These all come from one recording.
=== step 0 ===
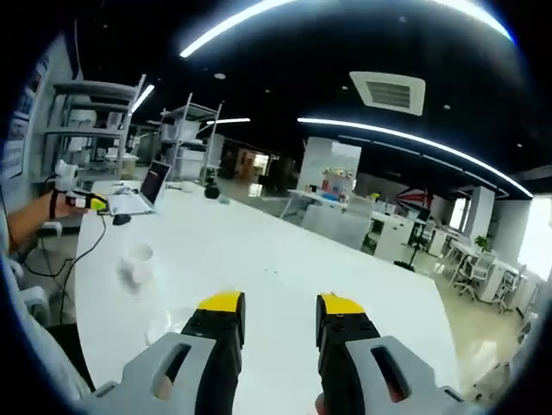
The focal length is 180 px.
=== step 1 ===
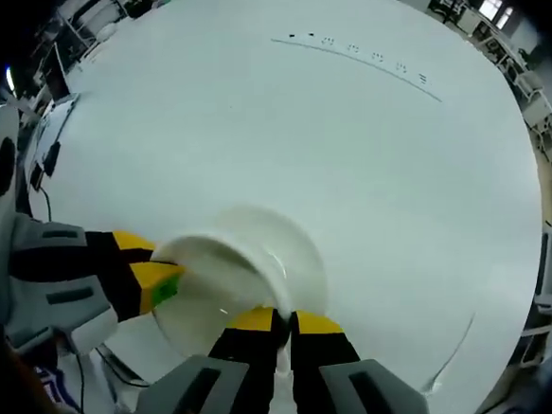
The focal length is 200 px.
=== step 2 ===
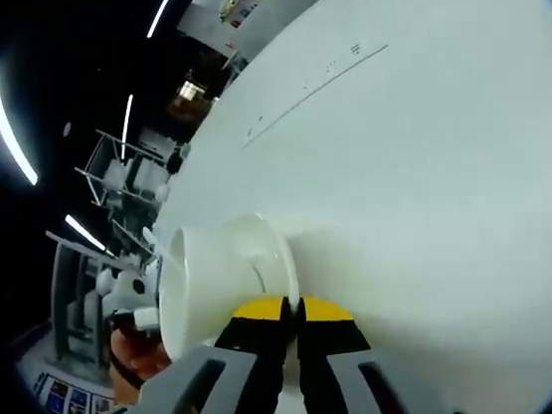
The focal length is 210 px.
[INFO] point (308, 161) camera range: 0.210 m
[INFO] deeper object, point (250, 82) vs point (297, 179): point (250, 82)
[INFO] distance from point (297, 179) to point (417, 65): 0.172 m
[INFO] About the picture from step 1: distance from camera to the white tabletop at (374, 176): 0.190 m
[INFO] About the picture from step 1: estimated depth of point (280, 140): 0.207 m
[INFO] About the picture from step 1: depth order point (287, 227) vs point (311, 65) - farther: point (311, 65)
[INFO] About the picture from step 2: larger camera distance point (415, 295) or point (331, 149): point (331, 149)
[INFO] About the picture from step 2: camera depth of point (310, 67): 0.283 m
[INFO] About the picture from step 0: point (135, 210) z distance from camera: 0.711 m
